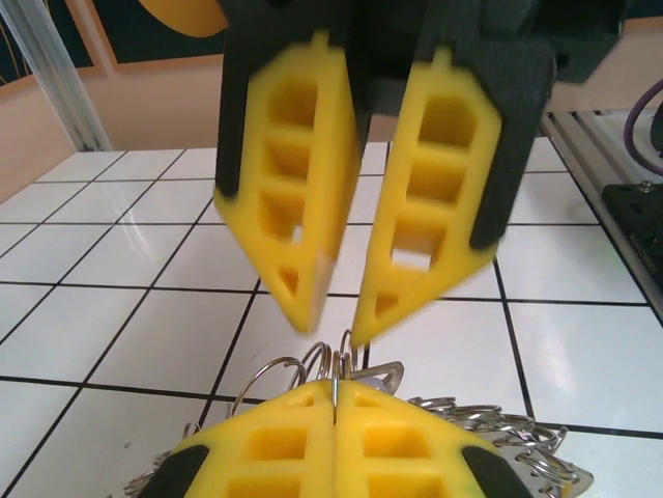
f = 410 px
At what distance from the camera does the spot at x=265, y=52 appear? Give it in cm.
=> Around 8.5 centimetres.
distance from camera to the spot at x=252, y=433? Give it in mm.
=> Depth: 71 millimetres.
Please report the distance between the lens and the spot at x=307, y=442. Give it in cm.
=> Approximately 6.7 centimetres.
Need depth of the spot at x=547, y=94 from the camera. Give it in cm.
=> It's about 7.7 centimetres away.
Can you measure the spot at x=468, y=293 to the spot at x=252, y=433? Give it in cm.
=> ~27.9 centimetres
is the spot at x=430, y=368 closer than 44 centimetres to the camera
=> Yes
